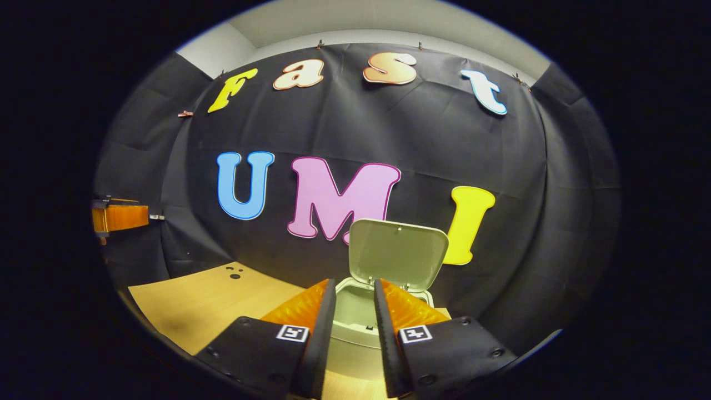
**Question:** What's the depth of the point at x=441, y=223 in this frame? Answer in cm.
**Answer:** 50.0 cm.

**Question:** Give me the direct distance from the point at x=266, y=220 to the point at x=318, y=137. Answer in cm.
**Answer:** 39.9 cm.

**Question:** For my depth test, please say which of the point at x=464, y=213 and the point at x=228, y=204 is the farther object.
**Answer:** The point at x=228, y=204.

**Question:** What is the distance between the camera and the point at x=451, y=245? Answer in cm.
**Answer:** 50.3 cm.

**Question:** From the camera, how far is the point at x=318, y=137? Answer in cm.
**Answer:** 53.9 cm.

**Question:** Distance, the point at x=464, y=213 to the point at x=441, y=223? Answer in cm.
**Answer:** 8.5 cm.

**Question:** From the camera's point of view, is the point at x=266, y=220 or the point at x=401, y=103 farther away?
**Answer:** The point at x=266, y=220.

